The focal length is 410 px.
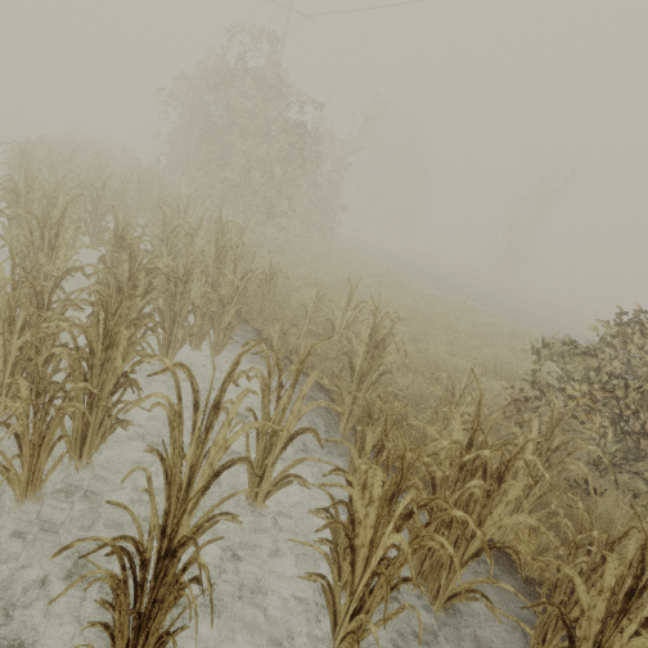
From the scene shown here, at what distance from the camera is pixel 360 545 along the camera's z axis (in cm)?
294

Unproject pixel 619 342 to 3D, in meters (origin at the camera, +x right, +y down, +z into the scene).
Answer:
(3.99, 0.22, 5.88)

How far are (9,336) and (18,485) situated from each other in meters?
1.40

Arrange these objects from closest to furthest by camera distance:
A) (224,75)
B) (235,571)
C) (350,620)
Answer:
(350,620) → (235,571) → (224,75)

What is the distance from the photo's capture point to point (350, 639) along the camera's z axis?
283cm

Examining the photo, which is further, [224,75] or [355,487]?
[224,75]

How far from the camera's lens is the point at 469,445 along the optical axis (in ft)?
11.4

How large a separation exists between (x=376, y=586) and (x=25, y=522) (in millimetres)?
2724

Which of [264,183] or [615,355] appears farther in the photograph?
[264,183]

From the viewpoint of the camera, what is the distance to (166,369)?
9.15ft

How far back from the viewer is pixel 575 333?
19984 millimetres

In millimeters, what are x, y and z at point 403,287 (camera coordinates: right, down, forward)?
(2991, -1470, 15883)

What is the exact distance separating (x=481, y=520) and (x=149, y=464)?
3.11m

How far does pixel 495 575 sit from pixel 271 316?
5.42 m

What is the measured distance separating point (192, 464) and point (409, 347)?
7225mm

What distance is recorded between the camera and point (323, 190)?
20767 mm

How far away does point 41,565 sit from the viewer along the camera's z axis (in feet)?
9.92

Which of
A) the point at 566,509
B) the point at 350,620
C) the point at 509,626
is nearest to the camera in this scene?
the point at 350,620

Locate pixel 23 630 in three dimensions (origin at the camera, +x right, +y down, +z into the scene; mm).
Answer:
(-1888, 1909, 2644)

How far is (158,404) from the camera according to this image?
112 inches

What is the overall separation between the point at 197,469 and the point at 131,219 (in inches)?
309

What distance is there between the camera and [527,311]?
73.7ft

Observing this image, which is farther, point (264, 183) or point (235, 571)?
point (264, 183)
